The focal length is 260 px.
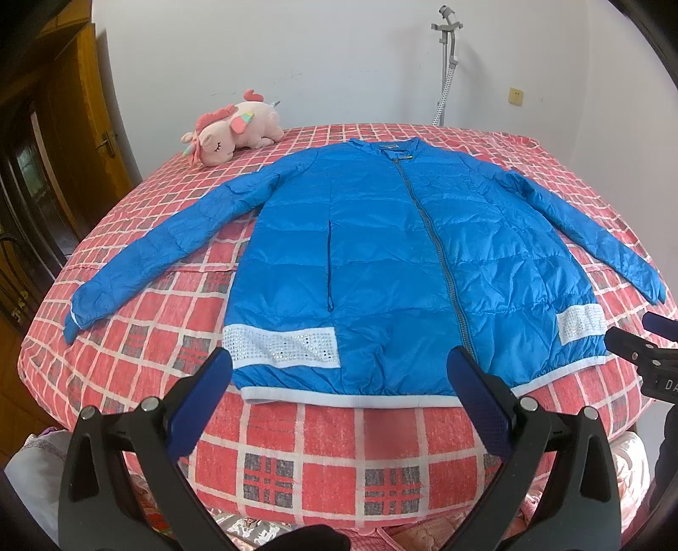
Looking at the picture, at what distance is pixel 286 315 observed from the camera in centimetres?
22.9

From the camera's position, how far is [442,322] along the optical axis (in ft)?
0.696

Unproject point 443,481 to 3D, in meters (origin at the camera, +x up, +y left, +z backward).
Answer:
(-0.150, -0.077, -0.137)

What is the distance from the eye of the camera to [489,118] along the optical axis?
3.309ft

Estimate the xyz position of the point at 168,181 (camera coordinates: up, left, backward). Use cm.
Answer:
(27.1, 47.9, -58.0)

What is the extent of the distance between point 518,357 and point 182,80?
170.6 cm

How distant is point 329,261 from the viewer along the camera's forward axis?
27.6cm

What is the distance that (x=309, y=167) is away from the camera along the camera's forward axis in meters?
0.451

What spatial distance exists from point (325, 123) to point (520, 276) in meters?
1.218

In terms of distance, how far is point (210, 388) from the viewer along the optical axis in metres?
0.083

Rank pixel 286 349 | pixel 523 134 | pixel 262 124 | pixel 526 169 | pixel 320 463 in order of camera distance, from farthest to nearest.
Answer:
pixel 523 134, pixel 262 124, pixel 526 169, pixel 286 349, pixel 320 463

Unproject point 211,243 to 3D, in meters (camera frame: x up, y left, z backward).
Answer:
(0.051, 0.187, -0.347)

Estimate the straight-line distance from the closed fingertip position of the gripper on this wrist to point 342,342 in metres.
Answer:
0.083

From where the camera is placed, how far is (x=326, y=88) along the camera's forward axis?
101.1cm

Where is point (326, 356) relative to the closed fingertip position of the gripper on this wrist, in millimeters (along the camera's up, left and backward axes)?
(-28, 10, -71)

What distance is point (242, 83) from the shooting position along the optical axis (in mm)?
976

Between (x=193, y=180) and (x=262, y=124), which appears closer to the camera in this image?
(x=193, y=180)

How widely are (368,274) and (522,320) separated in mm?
165

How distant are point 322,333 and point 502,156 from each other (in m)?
0.703

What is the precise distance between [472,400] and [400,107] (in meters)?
1.335

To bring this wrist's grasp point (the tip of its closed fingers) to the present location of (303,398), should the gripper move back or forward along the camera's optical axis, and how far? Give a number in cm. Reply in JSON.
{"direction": "forward", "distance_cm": 4.9}

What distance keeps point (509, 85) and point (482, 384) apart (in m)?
1.533

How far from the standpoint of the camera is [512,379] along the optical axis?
0.172 metres

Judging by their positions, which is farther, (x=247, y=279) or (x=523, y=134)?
(x=523, y=134)

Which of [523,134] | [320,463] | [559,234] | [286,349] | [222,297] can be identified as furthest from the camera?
[523,134]

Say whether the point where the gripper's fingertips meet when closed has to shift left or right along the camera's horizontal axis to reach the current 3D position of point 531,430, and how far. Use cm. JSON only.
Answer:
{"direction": "right", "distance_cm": 5.4}

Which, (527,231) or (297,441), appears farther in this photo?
(527,231)
